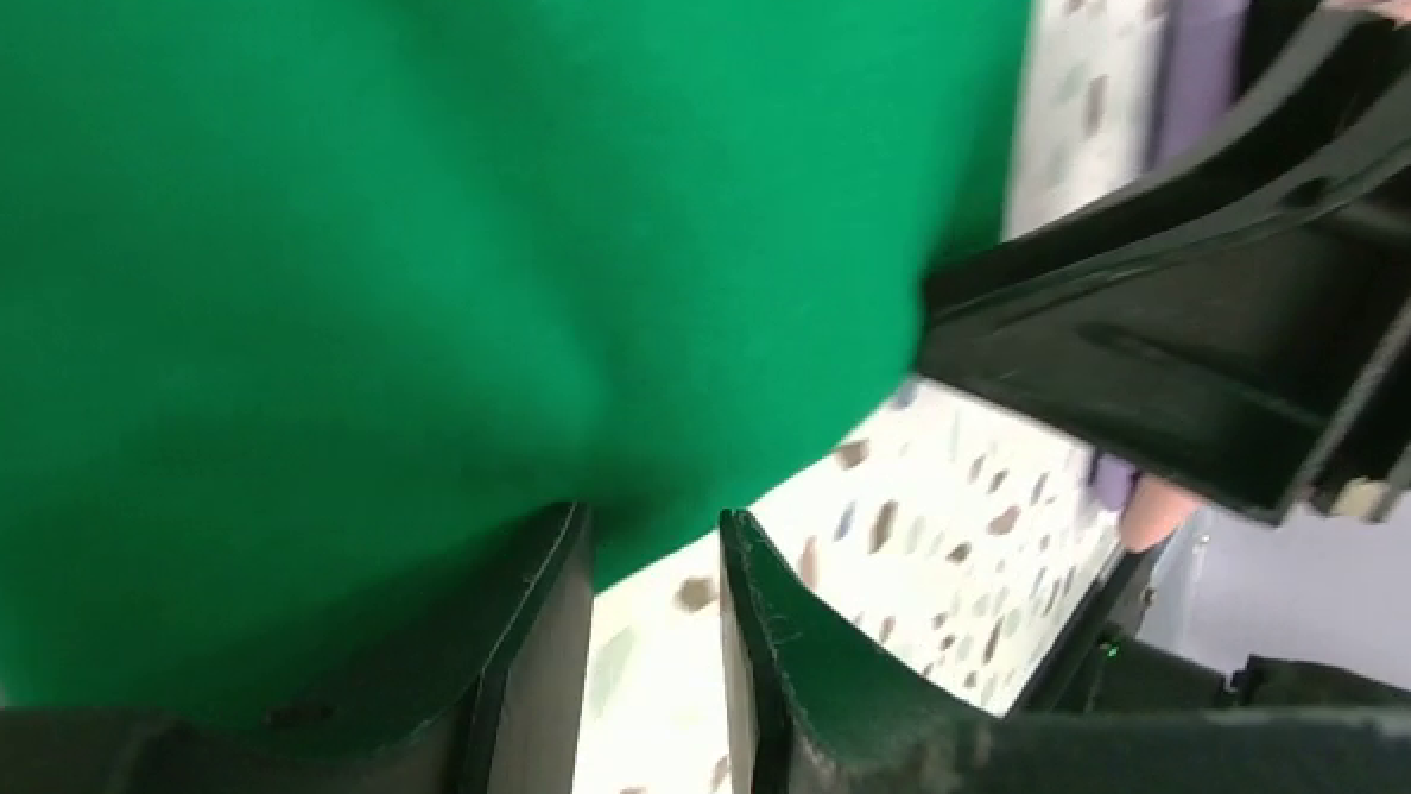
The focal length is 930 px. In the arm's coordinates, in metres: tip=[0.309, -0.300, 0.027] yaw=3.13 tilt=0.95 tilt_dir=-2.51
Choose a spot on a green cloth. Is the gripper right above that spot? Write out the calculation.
Green cloth: at (428, 167)
Where the gripper would land: (624, 511)
Error right in the image: about -0.034 m
Error up in the image: about 0.059 m
Image right, in the arm's axes = (cos(yaw), sin(yaw)) = (cos(3.13), sin(3.13)) = (-1.000, 0.012)
Image up, in the arm's axes = (-sin(yaw), cos(yaw)) = (-0.012, -1.000)
Move = error right * image right + error up * image up = -0.034 * (-1.000, 0.012) + 0.059 * (-0.012, -1.000) = (0.033, -0.059) m
Goal = tip + move = (0.309, -0.300) + (0.033, -0.059) = (0.342, -0.359) m
Distance to move = sqrt(0.033^2 + (-0.059)^2) = 0.068 m
Lined up (within 0.02 m)? 0.068 >= 0.02, so no
